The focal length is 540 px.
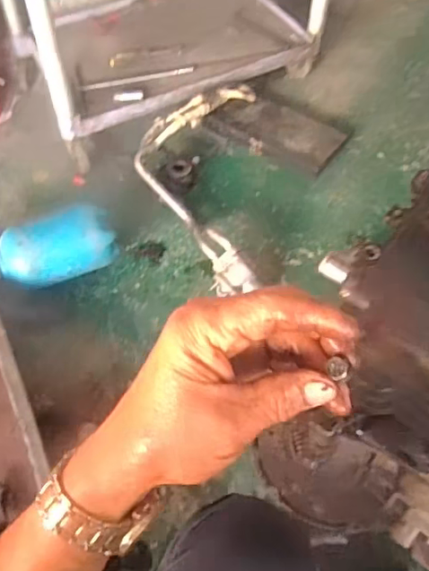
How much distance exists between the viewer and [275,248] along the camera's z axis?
109.3 centimetres

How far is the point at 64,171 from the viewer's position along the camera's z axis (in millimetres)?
1210

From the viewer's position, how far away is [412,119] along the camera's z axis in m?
1.281

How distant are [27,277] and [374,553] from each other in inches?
27.74

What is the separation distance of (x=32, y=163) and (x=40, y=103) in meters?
0.203

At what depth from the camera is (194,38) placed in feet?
4.252

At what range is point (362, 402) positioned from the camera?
377mm

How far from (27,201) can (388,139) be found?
83.4 centimetres

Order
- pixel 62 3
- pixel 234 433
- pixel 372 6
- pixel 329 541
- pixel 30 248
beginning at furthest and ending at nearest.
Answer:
1. pixel 372 6
2. pixel 62 3
3. pixel 30 248
4. pixel 329 541
5. pixel 234 433

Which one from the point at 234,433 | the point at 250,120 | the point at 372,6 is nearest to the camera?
the point at 234,433

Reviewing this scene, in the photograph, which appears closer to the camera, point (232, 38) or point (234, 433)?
point (234, 433)

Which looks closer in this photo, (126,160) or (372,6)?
(126,160)

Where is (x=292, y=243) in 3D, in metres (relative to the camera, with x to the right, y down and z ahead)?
(0.157, -0.089, 1.097)

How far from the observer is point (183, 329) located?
0.803 feet

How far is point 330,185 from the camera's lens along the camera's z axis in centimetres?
117.0

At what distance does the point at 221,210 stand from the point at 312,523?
643 millimetres

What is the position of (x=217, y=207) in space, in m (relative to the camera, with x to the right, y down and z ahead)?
(0.006, -0.175, 1.177)

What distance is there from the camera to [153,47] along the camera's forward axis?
1235mm

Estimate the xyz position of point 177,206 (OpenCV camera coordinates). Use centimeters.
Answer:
(-7.5, -16.0, 106.3)

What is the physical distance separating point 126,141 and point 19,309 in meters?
0.473

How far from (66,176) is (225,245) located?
1.443 ft

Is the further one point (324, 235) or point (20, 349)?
point (324, 235)

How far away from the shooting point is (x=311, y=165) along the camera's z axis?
1.201 meters
